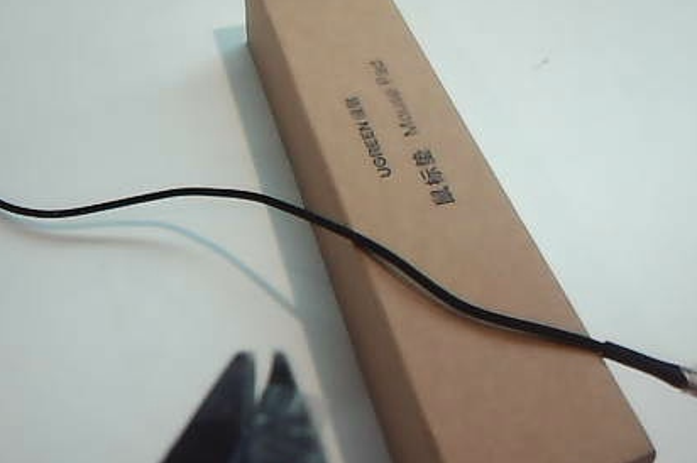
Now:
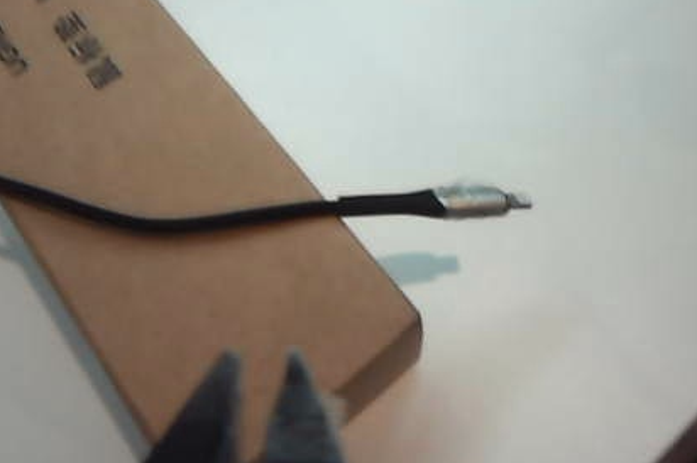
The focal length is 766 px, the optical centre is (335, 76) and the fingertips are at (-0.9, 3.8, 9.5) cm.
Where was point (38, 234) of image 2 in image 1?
[380, 284]
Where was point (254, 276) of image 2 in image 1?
[531, 372]
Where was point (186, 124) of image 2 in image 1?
[495, 249]
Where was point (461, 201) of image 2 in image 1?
out of view
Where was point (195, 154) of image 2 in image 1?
[498, 272]
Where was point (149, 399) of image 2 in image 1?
[442, 429]
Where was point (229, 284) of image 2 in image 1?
[512, 371]
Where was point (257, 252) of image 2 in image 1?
[536, 357]
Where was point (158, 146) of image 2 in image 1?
[473, 257]
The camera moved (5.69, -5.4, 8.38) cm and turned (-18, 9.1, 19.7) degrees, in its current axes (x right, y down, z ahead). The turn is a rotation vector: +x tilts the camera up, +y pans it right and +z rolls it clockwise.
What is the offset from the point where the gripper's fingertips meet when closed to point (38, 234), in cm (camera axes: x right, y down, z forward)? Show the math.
Same point in image 1: (380, 284)
Lens distortion: small
Corrected for the turn = (380, 284) rotated by (18, -9.1, -19.7) degrees = (285, 37)
Disparity in x = 285 − 38 = 247 px
Pixels from centre = 285 − 335 = -50 px
Depth = (focal length × move right − pixels from centre × move ahead) ÷ disparity = (766 × 5.69 − (-50) × 8.38) ÷ 247 = (4358.54 − (-419)) ÷ 247 = 4777.54 ÷ 247 = 19.3 cm
Right of the camera = (x − centre x) × depth ÷ focal length = (38 − 335) × 19.3 ÷ 766 = -7.5 cm
Down from the camera = (y − centre y) × depth ÷ focal length = (234 − 76) × 19.3 ÷ 766 = 4.0 cm
Offset = (right, down, depth) − fingertips = (-7.5, 4.0, 19.3) − (-0.9, 3.8, 9.5) = (-6.6, 0.2, 9.8) cm
Would the fingertips close on that exact spot? no
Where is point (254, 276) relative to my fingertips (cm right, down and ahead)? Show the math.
Same point in image 1: (531, 372)
Lens distortion: small
Corrected for the turn = (531, 372) rotated by (18, -9.1, -19.7) degrees = (441, 62)
Disparity in y = 62 − 276 = -214 px
Pixels from centre = 62 − 76 = -14 px
Depth = (focal length × move down − pixels from centre × move ahead) ÷ disparity = (766 × (-5.4) − (-14) × 8.38) ÷ (-214) = (-4136.4 − (-117.32)) ÷ (-214) = -4019.08 ÷ (-214) = 18.8 cm
Right of the camera = (x − centre x) × depth ÷ focal length = (254 − 335) × 18.8 ÷ 766 = -2.0 cm
Down from the camera = (y − centre y) × depth ÷ focal length = (276 − 76) × 18.8 ÷ 766 = 4.9 cm
Offset = (right, down, depth) − fingertips = (-2.0, 4.9, 18.8) − (-0.9, 3.8, 9.5) = (-1.1, 1.1, 9.3) cm
Would the fingertips close on that exact spot? no
